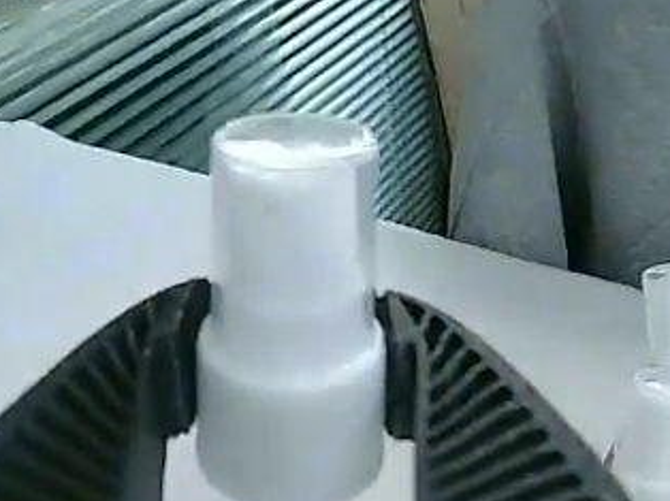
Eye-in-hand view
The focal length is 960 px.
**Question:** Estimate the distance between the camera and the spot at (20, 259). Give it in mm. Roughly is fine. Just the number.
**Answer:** 637

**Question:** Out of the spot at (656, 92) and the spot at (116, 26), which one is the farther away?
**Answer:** spot at (116, 26)

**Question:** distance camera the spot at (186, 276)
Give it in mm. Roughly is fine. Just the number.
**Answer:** 604

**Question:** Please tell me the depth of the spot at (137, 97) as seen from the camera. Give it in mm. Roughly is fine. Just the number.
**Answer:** 1043

